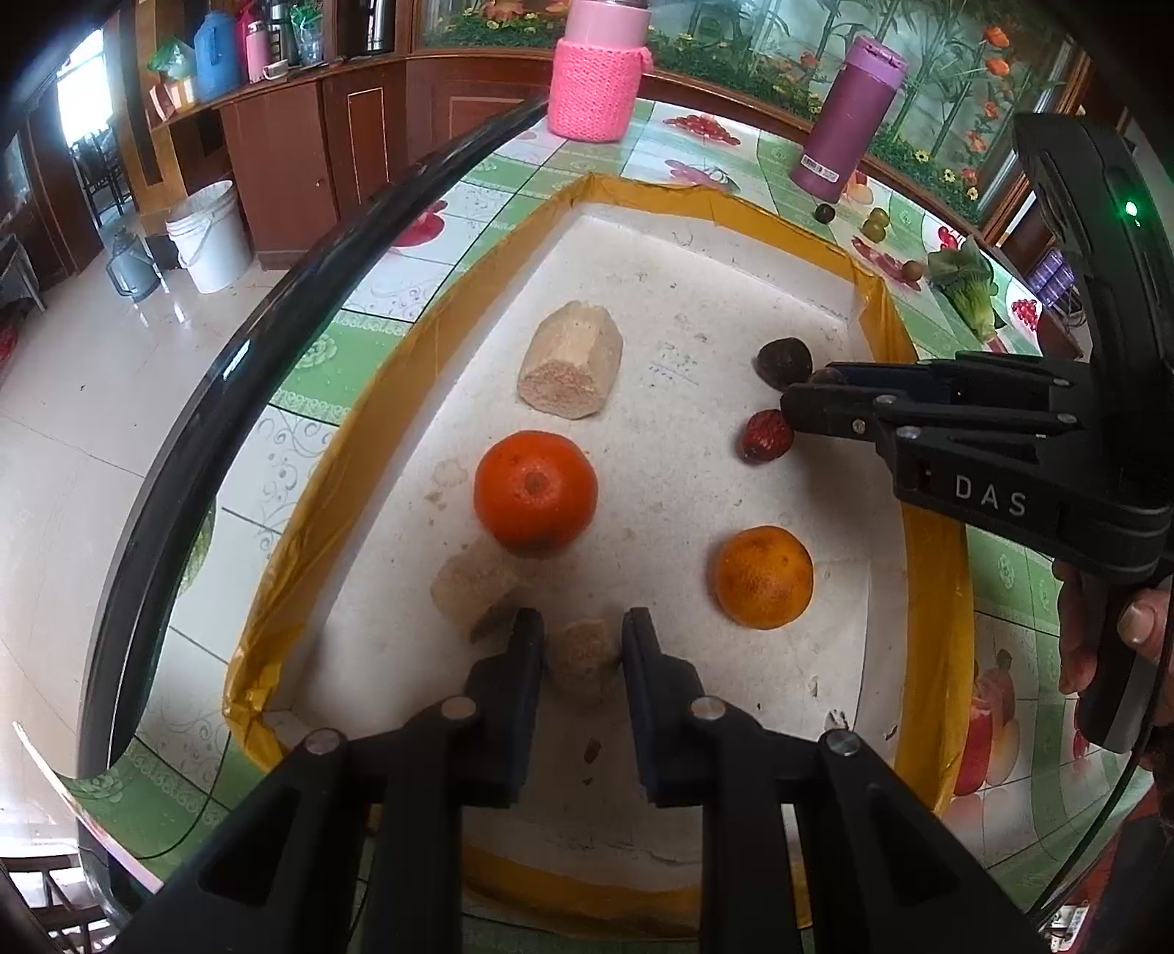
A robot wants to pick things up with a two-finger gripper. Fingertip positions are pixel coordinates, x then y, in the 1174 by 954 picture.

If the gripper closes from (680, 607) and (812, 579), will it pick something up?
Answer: Yes

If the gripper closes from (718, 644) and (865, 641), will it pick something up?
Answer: No

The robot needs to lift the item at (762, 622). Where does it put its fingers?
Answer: [[710, 515], [790, 659]]

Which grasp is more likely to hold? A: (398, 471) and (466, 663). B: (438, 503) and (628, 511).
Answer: B

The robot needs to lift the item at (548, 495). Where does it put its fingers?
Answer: [[441, 496], [626, 522]]

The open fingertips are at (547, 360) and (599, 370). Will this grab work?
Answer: No

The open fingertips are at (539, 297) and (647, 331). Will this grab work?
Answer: No

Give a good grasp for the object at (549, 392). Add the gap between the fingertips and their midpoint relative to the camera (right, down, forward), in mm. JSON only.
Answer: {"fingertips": [[500, 357], [642, 391]], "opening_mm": 55, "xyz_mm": [-3, -49, 162]}

